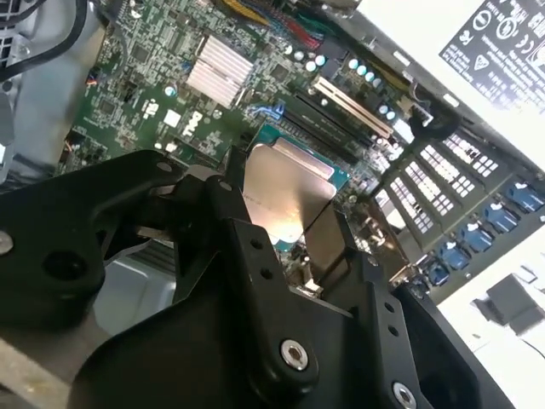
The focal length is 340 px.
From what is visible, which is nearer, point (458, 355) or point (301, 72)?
point (458, 355)

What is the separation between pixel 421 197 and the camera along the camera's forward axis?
0.954 feet

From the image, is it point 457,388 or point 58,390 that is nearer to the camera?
point 58,390

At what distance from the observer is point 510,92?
15.8 cm

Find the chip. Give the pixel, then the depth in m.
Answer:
(286, 192), 0.146 m

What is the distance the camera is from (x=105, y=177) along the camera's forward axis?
0.087 meters

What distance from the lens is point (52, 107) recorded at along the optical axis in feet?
1.040

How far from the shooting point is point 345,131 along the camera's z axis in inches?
12.43

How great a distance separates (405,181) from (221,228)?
0.270 meters

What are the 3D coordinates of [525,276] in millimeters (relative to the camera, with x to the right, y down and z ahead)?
(328, 93, 429)

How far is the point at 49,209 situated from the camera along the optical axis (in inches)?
2.79

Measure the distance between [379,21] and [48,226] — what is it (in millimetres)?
143

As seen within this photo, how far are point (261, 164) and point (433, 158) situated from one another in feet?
0.716

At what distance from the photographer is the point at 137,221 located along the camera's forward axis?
9.8cm

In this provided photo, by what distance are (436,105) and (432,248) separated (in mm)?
110

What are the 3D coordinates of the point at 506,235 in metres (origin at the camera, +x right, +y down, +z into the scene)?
(0.158, 0.021, 0.225)

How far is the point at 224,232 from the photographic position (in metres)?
0.088

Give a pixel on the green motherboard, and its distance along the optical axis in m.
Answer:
(152, 77), 0.291 m

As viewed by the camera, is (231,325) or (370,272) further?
(370,272)
